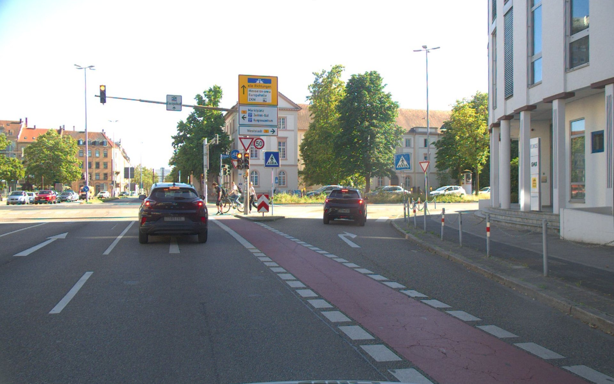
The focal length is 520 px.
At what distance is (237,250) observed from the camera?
1226cm

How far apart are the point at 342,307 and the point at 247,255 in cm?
488

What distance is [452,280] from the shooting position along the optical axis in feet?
29.4

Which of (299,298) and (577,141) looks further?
(577,141)

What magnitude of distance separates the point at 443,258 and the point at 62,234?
1124 centimetres

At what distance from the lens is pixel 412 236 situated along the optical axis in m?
16.5

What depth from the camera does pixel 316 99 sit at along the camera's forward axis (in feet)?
245

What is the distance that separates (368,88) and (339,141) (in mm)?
7951

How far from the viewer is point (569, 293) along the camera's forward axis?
7354 mm

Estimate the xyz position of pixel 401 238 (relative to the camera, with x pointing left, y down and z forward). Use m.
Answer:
(-2.96, 1.56, 17.07)

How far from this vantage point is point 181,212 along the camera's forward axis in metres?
13.2

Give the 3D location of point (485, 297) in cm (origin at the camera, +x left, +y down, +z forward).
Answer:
(-256, 152, 760)

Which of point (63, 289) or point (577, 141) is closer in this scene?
point (63, 289)

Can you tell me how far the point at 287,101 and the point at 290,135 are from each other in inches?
184

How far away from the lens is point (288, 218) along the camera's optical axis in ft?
80.7

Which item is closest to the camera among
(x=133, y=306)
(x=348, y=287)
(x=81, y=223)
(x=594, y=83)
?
(x=133, y=306)

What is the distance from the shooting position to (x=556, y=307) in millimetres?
7086

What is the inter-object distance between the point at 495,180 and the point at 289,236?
11459 millimetres

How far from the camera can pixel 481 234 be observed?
1620 cm

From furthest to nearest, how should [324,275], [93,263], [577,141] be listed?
[577,141], [93,263], [324,275]

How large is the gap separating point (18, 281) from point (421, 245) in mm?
10456

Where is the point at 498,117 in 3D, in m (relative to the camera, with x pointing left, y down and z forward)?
(-7.88, -2.88, 21.86)
